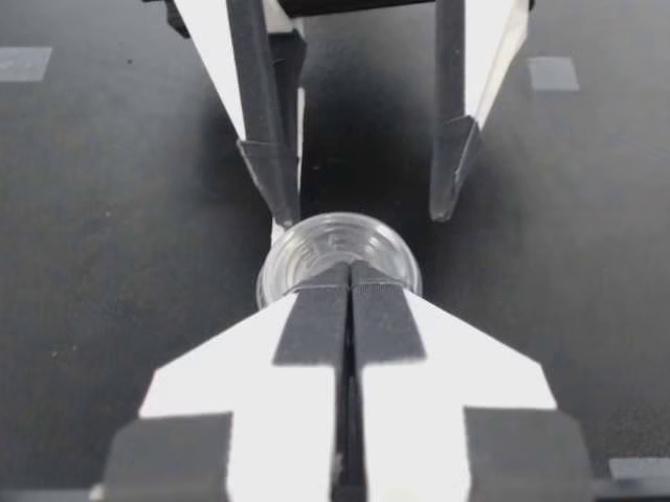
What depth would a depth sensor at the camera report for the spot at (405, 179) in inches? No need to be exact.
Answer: Approx. 9 inches
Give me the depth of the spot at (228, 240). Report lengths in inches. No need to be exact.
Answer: Approx. 9 inches
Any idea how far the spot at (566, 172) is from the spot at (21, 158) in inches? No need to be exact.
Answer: Approx. 8 inches
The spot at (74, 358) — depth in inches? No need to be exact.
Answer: Approx. 8 inches
